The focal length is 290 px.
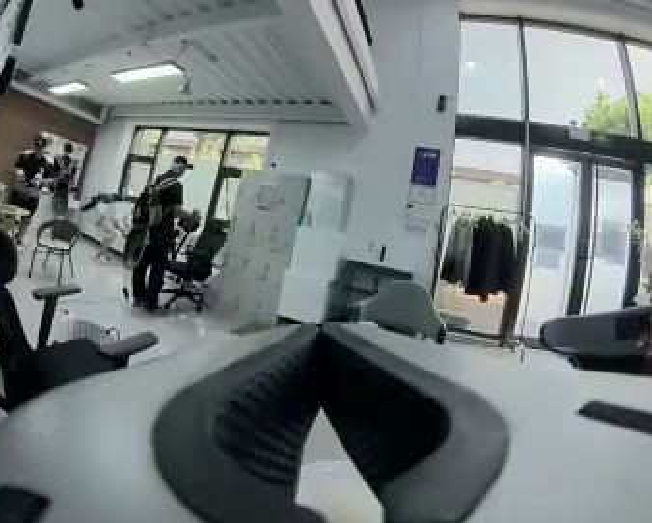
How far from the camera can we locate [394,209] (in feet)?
10.761

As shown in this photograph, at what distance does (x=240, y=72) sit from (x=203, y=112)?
1448mm

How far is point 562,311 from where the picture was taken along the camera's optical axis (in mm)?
3099

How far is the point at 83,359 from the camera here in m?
1.051

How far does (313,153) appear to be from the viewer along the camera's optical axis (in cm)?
351.9

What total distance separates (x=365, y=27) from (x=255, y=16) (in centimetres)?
195.5

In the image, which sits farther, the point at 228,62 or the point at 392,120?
the point at 392,120

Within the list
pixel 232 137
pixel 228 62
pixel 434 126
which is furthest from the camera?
pixel 232 137

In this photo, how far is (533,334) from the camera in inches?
127.38

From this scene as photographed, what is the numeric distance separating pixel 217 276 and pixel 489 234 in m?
3.190

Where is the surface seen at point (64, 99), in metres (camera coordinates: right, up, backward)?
(-4.558, 2.509, -3.446)

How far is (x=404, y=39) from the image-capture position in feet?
10.115

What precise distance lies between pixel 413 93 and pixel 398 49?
2.347 feet

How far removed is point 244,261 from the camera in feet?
11.082

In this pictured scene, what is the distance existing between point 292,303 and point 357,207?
4.346 ft

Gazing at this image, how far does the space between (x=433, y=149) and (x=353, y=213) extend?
3.953 feet

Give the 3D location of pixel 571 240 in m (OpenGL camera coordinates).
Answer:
(2.997, 0.102, -3.028)

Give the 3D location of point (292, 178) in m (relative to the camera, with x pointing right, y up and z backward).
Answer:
(-0.384, 0.930, -3.201)

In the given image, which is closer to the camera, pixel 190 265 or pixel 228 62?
pixel 228 62

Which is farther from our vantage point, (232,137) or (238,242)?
(232,137)

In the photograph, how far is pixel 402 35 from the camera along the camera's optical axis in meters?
3.082

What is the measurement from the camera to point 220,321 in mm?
3226

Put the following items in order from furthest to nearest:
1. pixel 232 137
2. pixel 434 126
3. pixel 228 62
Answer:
1. pixel 232 137
2. pixel 434 126
3. pixel 228 62
